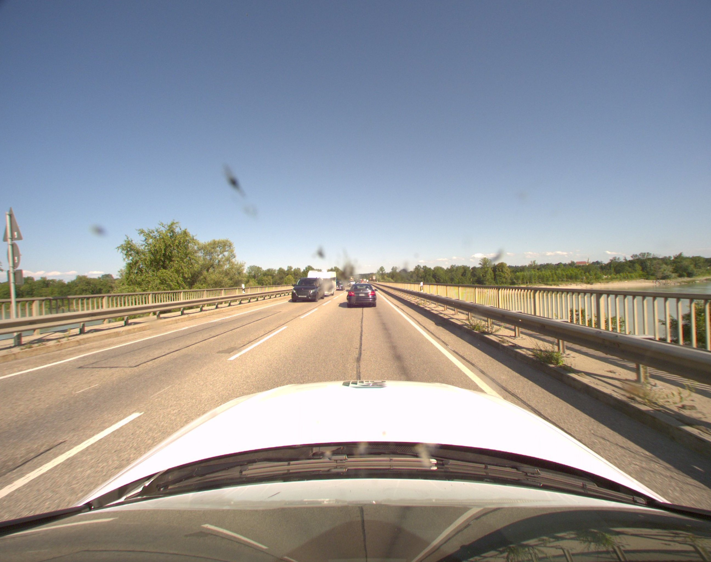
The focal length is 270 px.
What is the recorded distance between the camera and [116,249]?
15.1 metres

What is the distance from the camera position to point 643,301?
431cm

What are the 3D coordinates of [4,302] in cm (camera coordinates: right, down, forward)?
(-878, 56, 657)

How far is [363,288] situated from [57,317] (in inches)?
428

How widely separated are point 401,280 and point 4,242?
29740 mm

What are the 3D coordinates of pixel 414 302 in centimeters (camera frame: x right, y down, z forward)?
(310, 130, 1522)

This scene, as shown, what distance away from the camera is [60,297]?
780cm

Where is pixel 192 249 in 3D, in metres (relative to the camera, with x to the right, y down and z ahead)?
(-13.55, -2.35, 21.47)

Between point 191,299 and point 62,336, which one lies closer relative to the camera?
point 62,336

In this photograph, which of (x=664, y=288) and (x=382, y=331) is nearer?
(x=664, y=288)

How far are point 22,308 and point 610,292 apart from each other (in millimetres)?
13629

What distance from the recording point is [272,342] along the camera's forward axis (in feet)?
21.2

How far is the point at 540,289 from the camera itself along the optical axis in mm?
6844

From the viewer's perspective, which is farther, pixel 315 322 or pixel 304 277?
pixel 304 277

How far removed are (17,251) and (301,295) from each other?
14.2 metres

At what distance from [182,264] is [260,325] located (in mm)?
12034

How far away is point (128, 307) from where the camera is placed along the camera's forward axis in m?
8.34

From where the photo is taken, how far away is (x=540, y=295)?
22.4 feet

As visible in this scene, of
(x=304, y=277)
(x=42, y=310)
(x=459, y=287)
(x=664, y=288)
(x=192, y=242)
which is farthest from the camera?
(x=304, y=277)

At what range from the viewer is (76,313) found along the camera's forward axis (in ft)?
22.5

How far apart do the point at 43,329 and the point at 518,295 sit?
1207 cm

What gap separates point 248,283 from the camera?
2244 cm

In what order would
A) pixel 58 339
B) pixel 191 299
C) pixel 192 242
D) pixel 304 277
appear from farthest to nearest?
pixel 304 277 > pixel 192 242 > pixel 191 299 > pixel 58 339
